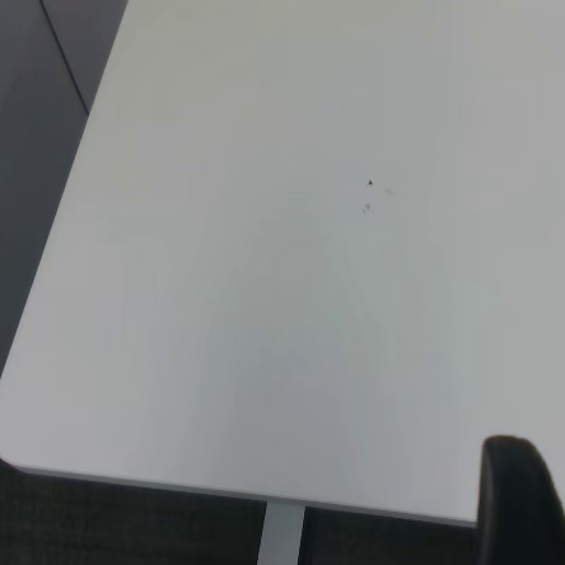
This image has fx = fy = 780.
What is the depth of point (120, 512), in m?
1.180
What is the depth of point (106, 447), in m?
0.490
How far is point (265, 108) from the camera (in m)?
0.610
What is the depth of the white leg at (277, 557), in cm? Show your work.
Physical span ≈ 5.7 cm
Edges: (259, 555), (298, 560)
Span in pixels = √((298 − 259)² + (560 − 555)²) = 39 px
Depth = focal length × physical span / span in pixels = 780 × 5.7 / 39 = 114.0 cm
